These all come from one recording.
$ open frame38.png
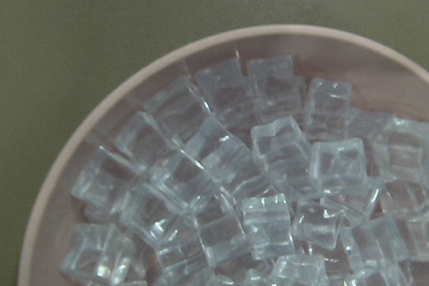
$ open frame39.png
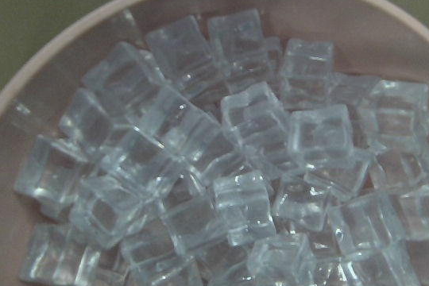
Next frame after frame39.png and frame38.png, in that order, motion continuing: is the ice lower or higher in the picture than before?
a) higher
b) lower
a
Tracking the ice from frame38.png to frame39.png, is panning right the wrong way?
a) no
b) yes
b
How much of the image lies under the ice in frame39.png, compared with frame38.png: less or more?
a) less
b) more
a
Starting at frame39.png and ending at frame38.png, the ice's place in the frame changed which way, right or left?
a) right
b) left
a
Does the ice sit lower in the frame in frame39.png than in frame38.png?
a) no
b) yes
b
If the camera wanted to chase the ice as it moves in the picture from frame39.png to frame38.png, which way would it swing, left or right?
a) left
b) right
b
